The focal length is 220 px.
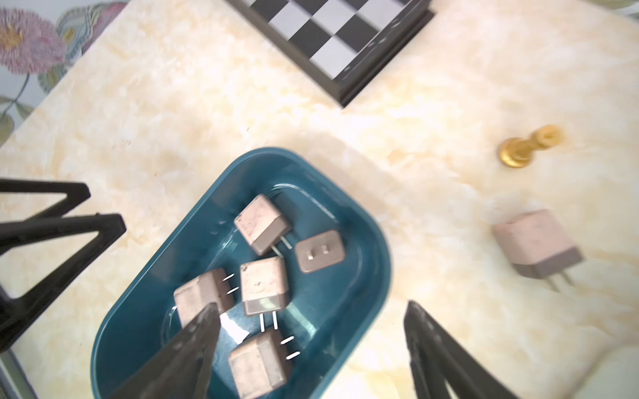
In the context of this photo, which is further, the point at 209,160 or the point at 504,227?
the point at 209,160

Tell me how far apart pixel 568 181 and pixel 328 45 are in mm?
270

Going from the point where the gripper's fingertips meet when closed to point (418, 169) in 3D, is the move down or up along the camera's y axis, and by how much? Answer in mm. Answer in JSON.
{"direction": "up", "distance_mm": 77}

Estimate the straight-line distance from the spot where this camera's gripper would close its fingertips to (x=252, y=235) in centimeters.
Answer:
14.0

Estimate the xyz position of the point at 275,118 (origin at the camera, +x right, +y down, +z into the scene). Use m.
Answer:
(-0.047, -0.088, 0.273)

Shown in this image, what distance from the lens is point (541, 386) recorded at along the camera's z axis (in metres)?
0.187

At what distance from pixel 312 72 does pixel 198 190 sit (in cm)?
18.8

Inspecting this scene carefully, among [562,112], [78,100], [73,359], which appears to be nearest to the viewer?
[562,112]

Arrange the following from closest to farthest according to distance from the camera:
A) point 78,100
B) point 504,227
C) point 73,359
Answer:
point 504,227
point 73,359
point 78,100

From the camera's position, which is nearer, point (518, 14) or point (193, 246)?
point (193, 246)

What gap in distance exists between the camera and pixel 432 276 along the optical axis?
0.215 meters

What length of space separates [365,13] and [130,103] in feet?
1.070

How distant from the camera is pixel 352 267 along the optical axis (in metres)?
0.226

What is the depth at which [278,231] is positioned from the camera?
220 mm

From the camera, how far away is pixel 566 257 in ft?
0.593

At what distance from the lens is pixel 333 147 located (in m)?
0.255

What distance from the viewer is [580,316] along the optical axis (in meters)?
0.193

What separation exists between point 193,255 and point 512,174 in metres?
0.330

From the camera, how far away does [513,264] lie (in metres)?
0.203

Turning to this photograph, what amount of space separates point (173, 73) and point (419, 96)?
0.324 metres

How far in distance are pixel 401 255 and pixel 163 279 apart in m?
0.232

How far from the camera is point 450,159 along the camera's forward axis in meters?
0.235

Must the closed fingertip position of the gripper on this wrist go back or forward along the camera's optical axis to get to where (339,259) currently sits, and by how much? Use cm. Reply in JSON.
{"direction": "forward", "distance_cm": 12.4}

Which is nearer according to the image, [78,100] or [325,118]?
[325,118]

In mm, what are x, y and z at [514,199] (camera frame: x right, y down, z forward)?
(196, 3, 218)

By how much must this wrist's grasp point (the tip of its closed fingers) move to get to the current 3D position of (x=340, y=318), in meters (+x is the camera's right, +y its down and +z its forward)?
(0.024, 0.058, 0.118)

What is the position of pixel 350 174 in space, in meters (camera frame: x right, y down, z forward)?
(0.040, -0.022, 0.246)
